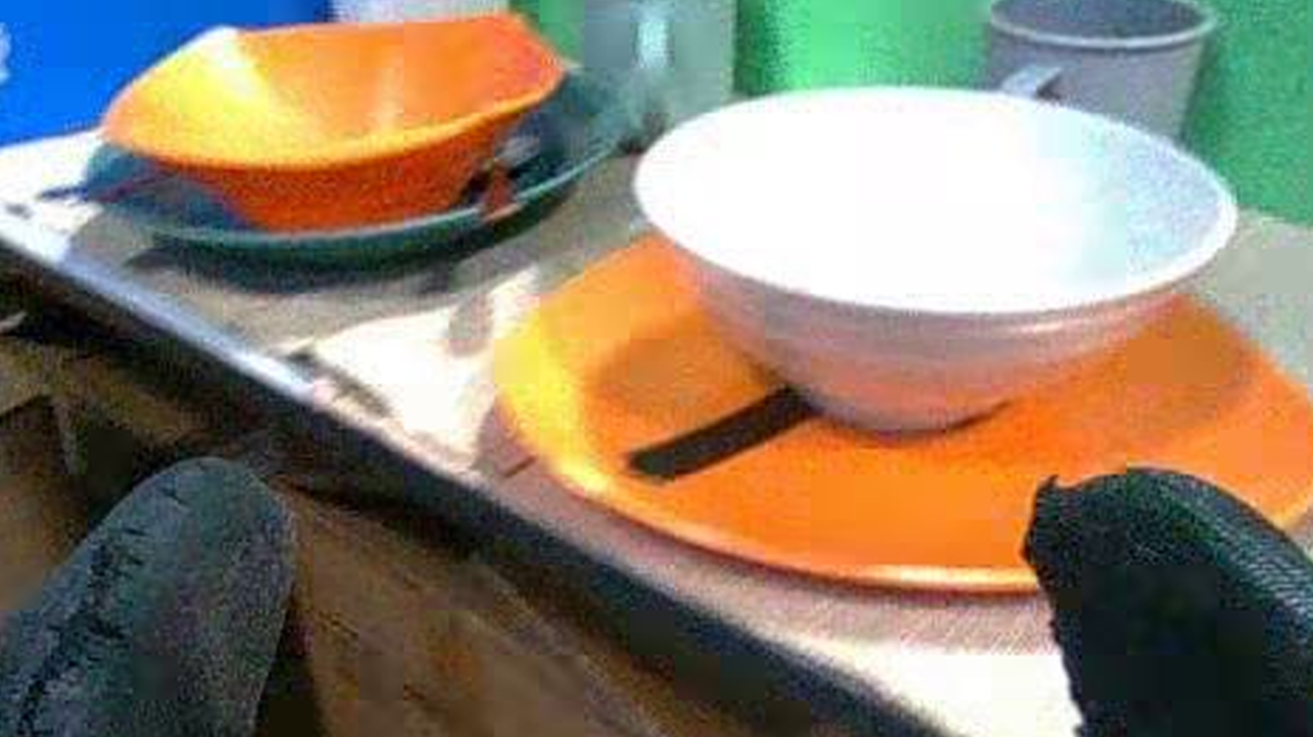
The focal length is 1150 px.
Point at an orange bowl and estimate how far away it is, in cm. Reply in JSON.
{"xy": [317, 125], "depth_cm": 53.4}
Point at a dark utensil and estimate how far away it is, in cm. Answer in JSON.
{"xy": [718, 441], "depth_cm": 33.3}
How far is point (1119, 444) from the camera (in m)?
0.319
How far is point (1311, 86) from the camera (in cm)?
44.1
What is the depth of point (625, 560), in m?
0.300
